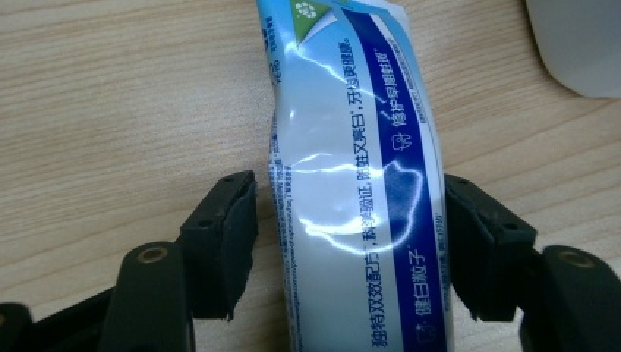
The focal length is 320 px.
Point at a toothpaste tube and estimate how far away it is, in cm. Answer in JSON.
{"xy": [356, 163], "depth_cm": 8.0}
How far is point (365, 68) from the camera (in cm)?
8.6
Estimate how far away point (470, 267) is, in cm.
7.2
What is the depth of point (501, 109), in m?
0.112
